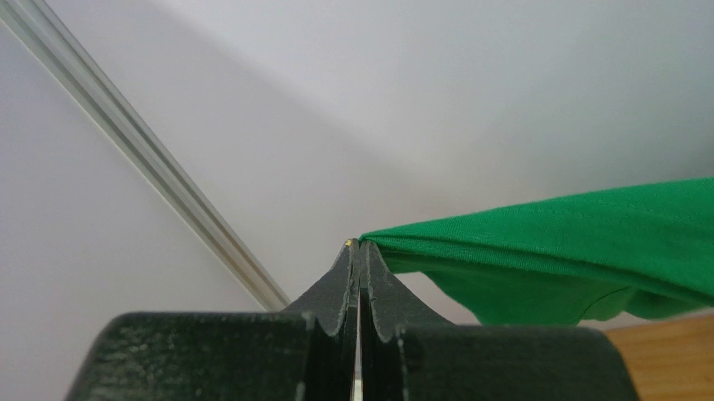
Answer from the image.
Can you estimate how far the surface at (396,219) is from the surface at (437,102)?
Approx. 173 mm

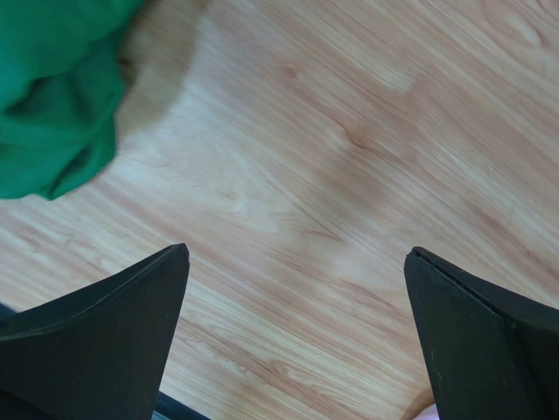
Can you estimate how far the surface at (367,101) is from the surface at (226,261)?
Approx. 147 mm

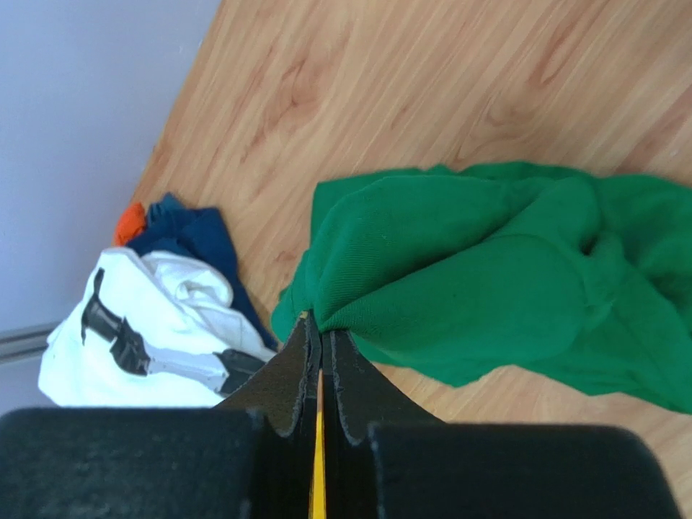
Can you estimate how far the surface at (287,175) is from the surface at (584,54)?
Approx. 282 mm

